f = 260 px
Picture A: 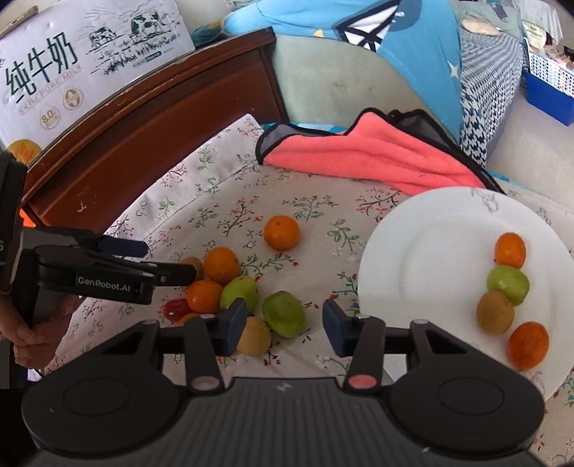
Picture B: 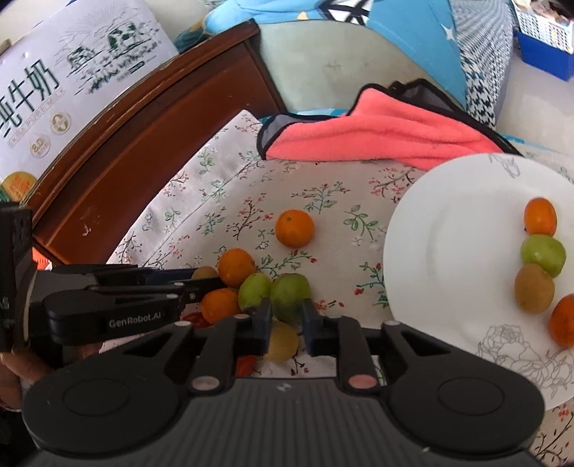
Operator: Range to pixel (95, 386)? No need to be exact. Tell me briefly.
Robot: Roughly 45 mm.
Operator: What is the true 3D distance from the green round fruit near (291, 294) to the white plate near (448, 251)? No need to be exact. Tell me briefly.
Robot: Estimated: 113 mm.
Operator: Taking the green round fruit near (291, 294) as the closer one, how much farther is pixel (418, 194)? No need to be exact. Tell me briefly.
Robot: Pixel (418, 194) is 28 mm farther back.
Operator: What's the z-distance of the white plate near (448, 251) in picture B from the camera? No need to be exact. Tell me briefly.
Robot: The depth is 161 mm.
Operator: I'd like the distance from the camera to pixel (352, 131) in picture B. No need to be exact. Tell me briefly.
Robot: Maybe 258 mm.
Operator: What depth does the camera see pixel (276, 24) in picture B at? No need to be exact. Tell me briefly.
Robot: 306 mm, roughly.
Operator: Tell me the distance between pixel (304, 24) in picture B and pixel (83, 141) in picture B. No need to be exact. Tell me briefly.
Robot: ~328 mm
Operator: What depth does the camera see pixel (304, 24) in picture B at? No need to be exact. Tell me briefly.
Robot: It's roughly 278 mm from the lens.
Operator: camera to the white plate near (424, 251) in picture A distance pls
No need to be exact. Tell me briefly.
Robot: That's 196 mm.
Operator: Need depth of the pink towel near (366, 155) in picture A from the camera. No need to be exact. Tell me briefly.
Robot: 277 mm.
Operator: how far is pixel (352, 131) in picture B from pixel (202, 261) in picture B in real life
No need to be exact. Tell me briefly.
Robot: About 208 mm, straight-line.
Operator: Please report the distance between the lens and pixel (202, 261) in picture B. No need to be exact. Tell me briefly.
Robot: 268 mm from the camera.
